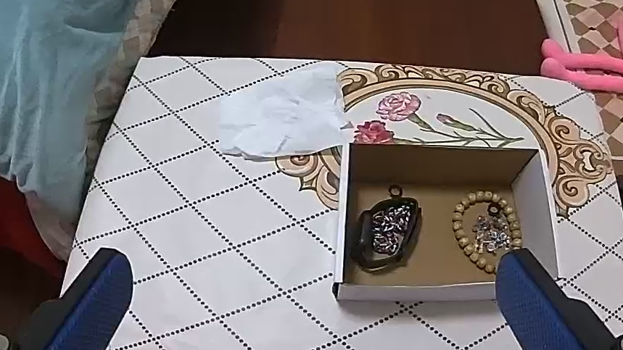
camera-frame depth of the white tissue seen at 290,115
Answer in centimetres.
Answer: 46.2
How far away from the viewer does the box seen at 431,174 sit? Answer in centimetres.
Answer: 40.3
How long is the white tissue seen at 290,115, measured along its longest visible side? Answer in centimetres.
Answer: 13.0
